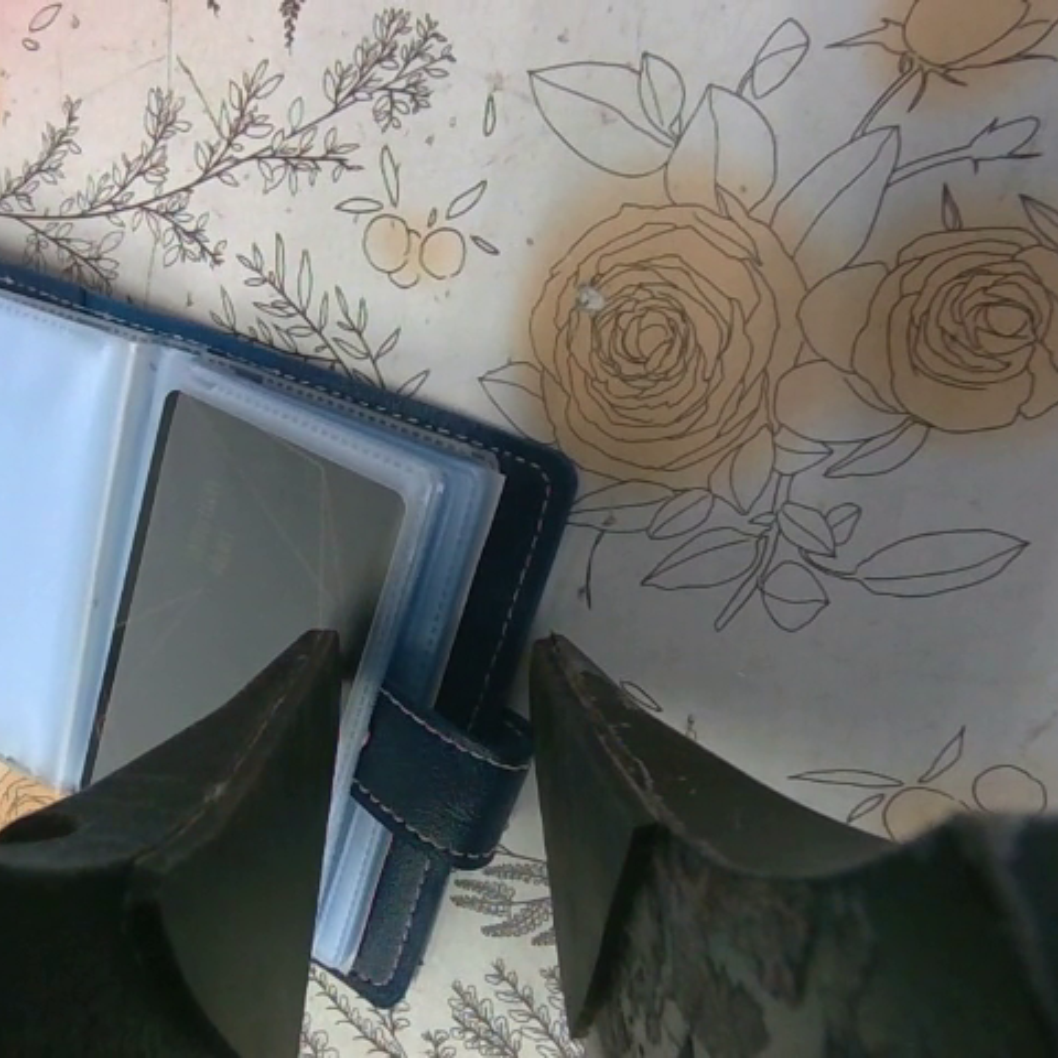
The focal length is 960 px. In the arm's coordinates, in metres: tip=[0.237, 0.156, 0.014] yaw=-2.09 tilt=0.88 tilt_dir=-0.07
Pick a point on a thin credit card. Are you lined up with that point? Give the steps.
Thin credit card: pixel (263, 549)
Going straight down, the gripper lands at: (433, 657)
Offset right in the image ≈ -0.031 m
Offset up in the image ≈ 0.016 m
Image right, in the arm's axes = (cos(yaw), sin(yaw)) = (cos(-2.09), sin(-2.09)) = (-0.496, -0.868)
Image up, in the arm's axes = (-sin(yaw), cos(yaw)) = (0.868, -0.496)
Move = offset right × image right + offset up × image up = -0.031 × (-0.496, -0.868) + 0.016 × (0.868, -0.496) = (0.029, 0.019) m
Goal = tip + move = (0.237, 0.156) + (0.029, 0.019) = (0.266, 0.175) m
Length of the move = √(0.029² + 0.019²) = 0.035 m
Lined up (within 0.02 m)? 0.035 ≥ 0.02, so no
